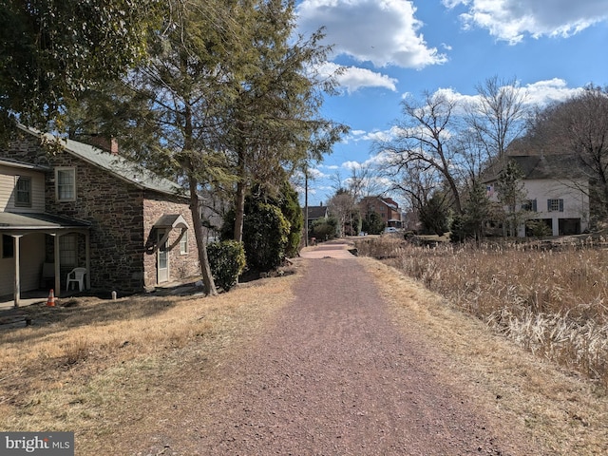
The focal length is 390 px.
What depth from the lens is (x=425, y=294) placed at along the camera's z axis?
9367mm

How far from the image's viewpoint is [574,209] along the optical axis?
34375 millimetres

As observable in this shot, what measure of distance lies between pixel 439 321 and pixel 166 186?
1458 centimetres

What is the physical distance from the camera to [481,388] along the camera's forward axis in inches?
154

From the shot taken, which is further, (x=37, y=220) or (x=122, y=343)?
(x=37, y=220)

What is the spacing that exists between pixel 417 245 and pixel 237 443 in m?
20.2

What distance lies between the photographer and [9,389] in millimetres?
4285

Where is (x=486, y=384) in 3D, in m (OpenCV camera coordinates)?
(1.89, 1.61, 4.01)

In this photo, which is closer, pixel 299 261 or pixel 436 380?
pixel 436 380

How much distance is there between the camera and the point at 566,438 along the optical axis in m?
2.94

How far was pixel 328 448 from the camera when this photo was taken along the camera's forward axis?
2871 mm

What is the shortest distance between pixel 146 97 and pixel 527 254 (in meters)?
10.9

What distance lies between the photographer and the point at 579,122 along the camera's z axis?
23.8m

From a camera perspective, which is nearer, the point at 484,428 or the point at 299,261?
the point at 484,428

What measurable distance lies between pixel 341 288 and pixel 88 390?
7593 mm

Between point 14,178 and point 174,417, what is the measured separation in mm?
14170

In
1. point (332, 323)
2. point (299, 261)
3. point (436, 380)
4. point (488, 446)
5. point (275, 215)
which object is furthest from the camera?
point (299, 261)

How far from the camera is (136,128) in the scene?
28.5ft

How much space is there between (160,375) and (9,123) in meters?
3.27

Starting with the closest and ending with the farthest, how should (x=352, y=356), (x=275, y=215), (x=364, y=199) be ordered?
(x=352, y=356)
(x=275, y=215)
(x=364, y=199)

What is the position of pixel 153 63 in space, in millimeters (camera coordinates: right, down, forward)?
(-3254, -3562, 8383)

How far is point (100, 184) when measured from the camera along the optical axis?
14906 mm

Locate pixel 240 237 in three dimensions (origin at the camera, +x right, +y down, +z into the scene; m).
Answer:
(-2.18, 0.31, 13.41)
